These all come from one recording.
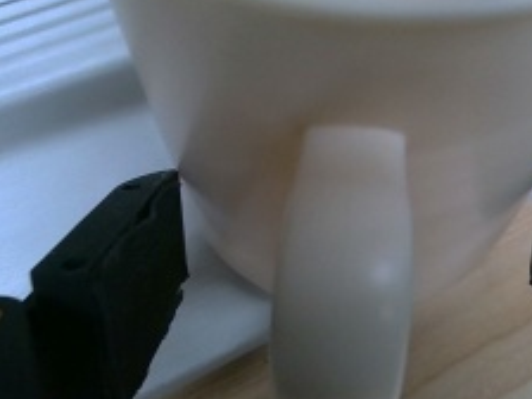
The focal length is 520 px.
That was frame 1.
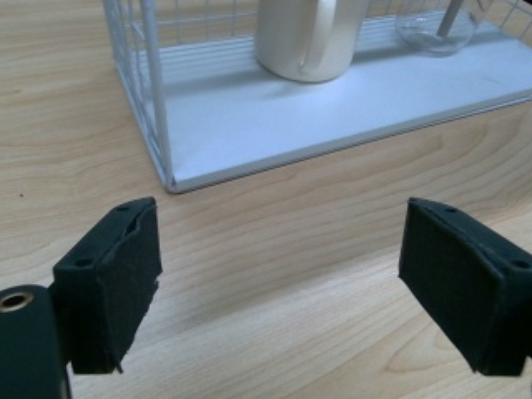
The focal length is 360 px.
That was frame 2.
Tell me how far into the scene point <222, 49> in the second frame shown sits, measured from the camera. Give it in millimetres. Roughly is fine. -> 314 millimeters.
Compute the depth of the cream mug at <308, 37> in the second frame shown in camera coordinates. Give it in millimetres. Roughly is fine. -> 241 millimeters.
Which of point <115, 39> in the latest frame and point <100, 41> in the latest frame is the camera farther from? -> Point <100, 41> in the latest frame.
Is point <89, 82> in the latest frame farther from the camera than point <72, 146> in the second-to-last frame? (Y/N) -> Y.
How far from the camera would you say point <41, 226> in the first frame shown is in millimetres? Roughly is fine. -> 140 millimeters.
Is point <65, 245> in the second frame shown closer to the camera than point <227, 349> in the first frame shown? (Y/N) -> N.
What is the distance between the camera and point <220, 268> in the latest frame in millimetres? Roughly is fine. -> 201 millimeters.
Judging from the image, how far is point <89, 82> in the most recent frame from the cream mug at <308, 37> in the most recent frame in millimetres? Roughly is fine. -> 181 millimeters.
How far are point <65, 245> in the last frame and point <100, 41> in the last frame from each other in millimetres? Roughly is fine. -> 224 millimeters.
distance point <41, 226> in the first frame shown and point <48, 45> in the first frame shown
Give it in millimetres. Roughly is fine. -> 65 millimeters.
